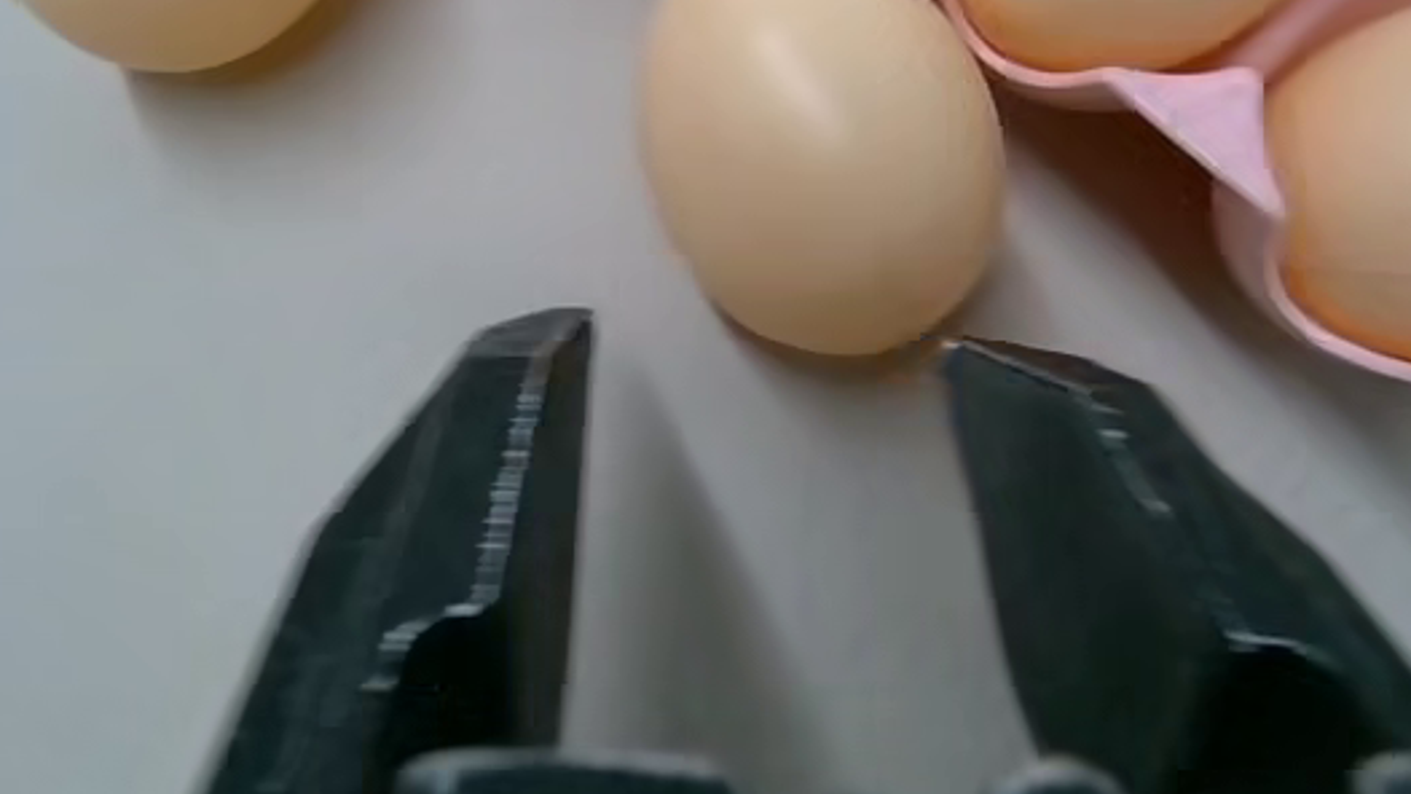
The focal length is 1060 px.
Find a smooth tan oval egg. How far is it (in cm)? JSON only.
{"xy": [819, 140], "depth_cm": 10.0}
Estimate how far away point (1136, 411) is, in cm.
8.0
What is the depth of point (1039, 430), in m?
0.087
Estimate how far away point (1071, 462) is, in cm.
7.9
